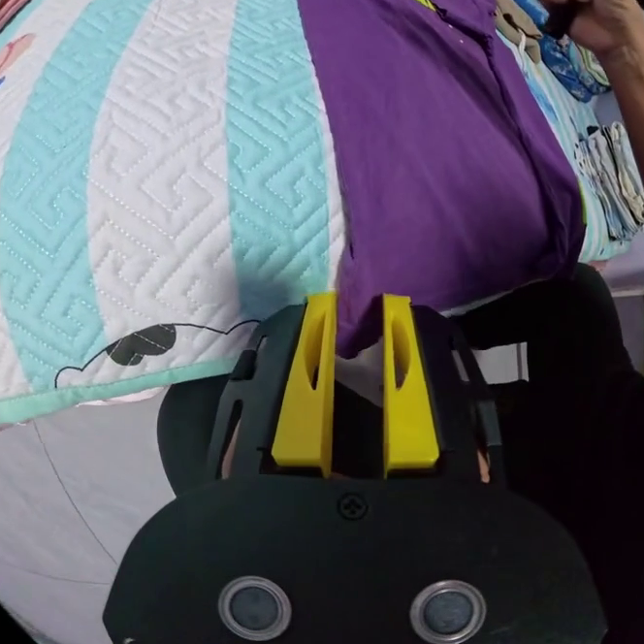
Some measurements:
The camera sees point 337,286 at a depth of 0.171 metres.
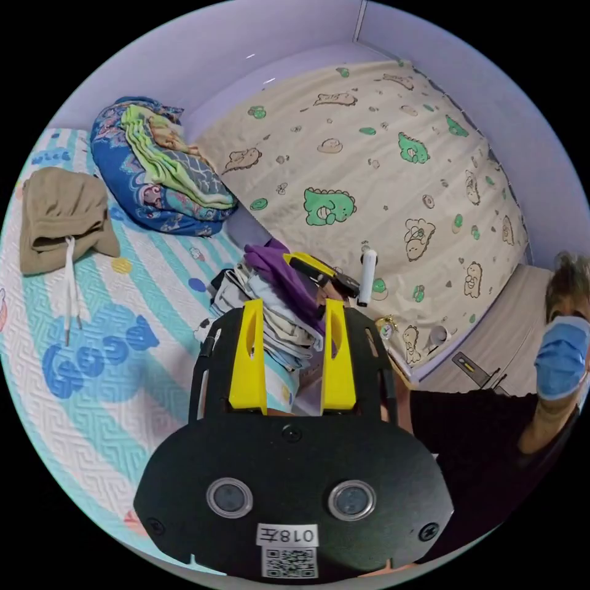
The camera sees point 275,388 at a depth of 0.426 metres.
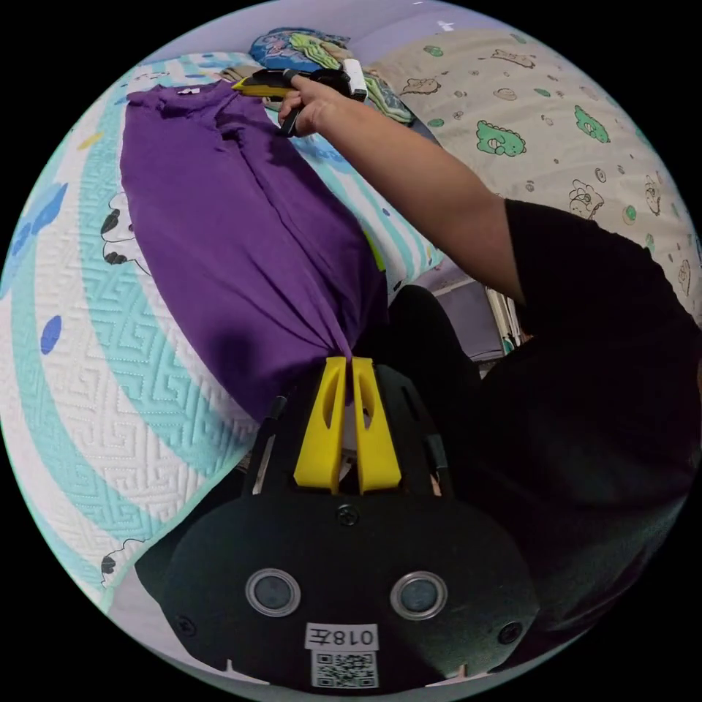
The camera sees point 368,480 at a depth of 0.062 metres.
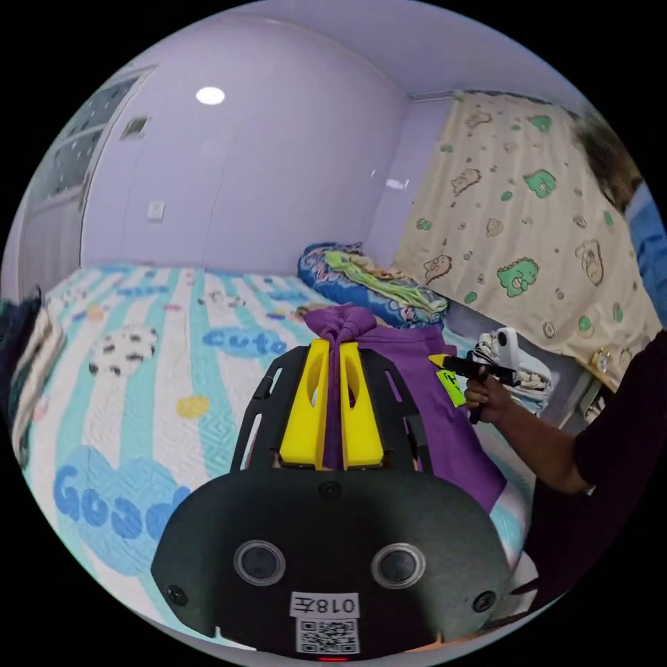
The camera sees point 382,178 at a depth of 1.280 metres.
